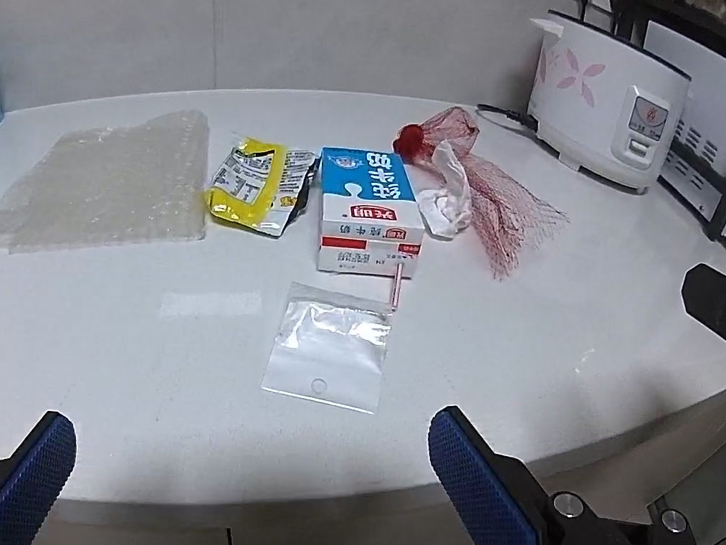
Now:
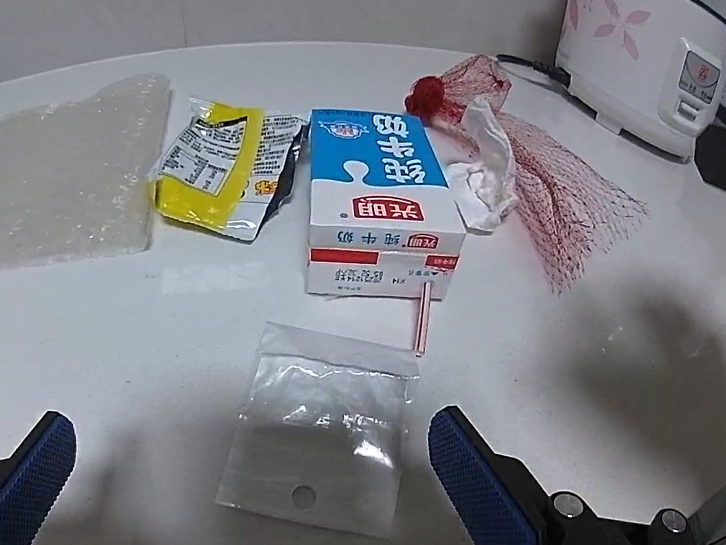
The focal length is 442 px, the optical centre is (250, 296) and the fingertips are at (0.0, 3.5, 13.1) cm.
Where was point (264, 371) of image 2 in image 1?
[292, 309]
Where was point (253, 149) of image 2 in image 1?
[278, 174]
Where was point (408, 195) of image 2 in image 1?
[388, 205]
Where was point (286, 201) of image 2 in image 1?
[302, 211]
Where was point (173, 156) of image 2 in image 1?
[221, 175]
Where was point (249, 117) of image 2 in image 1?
[276, 151]
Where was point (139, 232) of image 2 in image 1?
[197, 226]
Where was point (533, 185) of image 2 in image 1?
[483, 204]
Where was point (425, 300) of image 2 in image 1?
[398, 277]
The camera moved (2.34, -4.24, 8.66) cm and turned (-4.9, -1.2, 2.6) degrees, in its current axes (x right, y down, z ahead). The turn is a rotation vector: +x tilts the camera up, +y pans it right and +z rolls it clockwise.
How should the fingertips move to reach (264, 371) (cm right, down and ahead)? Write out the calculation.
Match in image 1: (292, 309)
Lens distortion: small
With the camera's turn undone = (292, 309) rotated by (4.9, 1.2, -2.6) degrees = (301, 269)
Parallax in y = 269 - 371 = -102 px
Pixels from centre = 269 - 296 = -27 px
Depth = (focal length * move down - pixels from centre * move ahead) / parallax = (442 * (-4.24) - (-27) * 8.66) / (-102) = (-1874.08 - (-233.82)) / (-102) = -1640.26 / (-102) = 16.1 cm
Right of the camera = (x - centre x) * depth / focal length = (264 - 250) * 16.1 / 442 = 0.5 cm
Down from the camera = (y - centre y) * depth / focal length = (371 - 296) * 16.1 / 442 = 2.7 cm
From the fingertips = (right, down, depth) - fingertips = (0.5, 2.7, 16.1) - (0.0, 3.5, 13.1) = (0.5, -0.8, 3.0) cm
Between the fingers? no
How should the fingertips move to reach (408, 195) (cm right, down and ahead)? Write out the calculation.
Match in image 1: (388, 205)
Lens distortion: small
With the camera's turn undone = (388, 205) rotated by (4.9, 1.2, -2.6) degrees = (396, 157)
Parallax in y = 157 - 195 = -38 px
Pixels from centre = 157 - 296 = -139 px
Depth = (focal length * move down - pixels from centre * move ahead) / parallax = (442 * (-4.24) - (-139) * 8.66) / (-38) = (-1874.08 - (-1203.74)) / (-38) = -670.34 / (-38) = 17.6 cm
Right of the camera ~ 6.8 cm
Down from the camera ~ -4.3 cm
From the fingertips = (right, down, depth) - fingertips = (6.8, -4.3, 17.6) - (0.0, 3.5, 13.1) = (6.8, -7.8, 4.5) cm
Between the fingers? no
